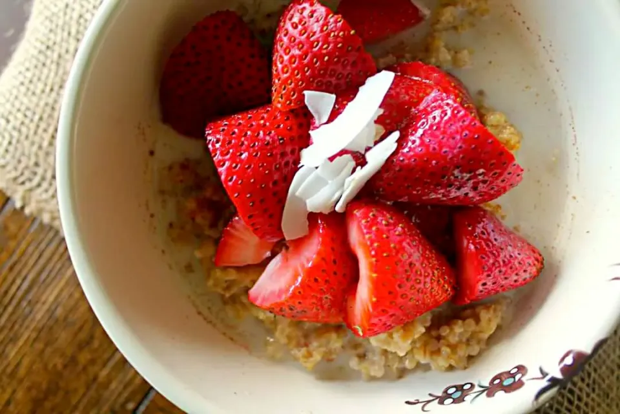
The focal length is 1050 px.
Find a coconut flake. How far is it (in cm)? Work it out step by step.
Position in the image: (348, 121)
Edges: (306, 165), (394, 73)
Span in the image = √((394 − 306)² + (165 − 73)²) = 127 px
Actual span ≈ 3.1 cm
Distance from the camera = focal length × actual span ÷ span in the image = 1050 × 3.1 ÷ 127 = 25.6 cm
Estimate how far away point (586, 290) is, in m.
0.27
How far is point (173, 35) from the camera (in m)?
0.28
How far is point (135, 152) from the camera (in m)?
0.28
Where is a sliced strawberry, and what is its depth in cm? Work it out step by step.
Position in the image: (446, 159)
Edges: (385, 163), (513, 158)
Span in the image = √((513 − 385)² + (163 − 158)²) = 128 px
Actual span ≈ 3.2 cm
Distance from the camera = focal length × actual span ÷ span in the image = 1050 × 3.2 ÷ 128 = 26.2 cm
